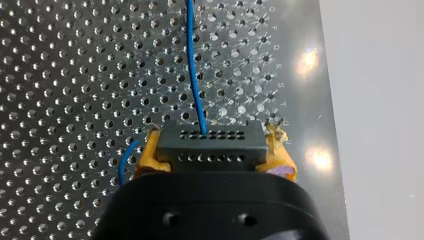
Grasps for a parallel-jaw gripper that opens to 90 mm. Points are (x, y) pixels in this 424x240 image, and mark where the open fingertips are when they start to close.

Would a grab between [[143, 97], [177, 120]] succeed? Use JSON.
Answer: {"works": false, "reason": "misses"}

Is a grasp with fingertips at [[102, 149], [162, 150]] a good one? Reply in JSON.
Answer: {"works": true}

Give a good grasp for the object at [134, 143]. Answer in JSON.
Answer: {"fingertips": [[120, 144], [142, 158]]}

